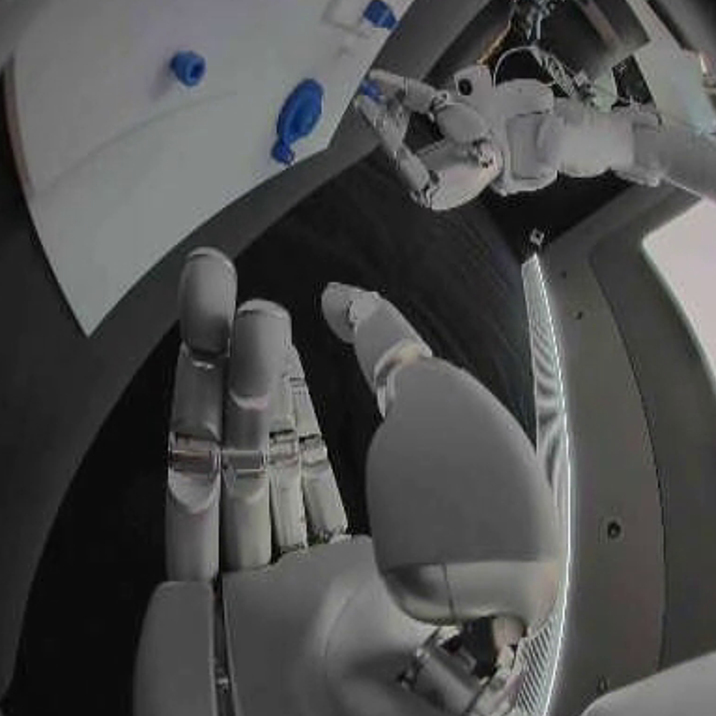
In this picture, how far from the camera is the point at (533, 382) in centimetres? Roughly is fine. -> 177 cm.
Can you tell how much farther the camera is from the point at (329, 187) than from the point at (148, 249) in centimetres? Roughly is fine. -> 95 cm.
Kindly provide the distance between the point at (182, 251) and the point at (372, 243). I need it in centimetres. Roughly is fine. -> 101 cm.
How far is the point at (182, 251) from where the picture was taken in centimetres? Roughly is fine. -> 22 cm.
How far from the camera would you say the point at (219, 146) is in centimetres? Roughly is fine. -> 16 cm.
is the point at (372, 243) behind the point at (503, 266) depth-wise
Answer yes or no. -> No.
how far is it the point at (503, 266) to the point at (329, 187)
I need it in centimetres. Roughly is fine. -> 171 cm.
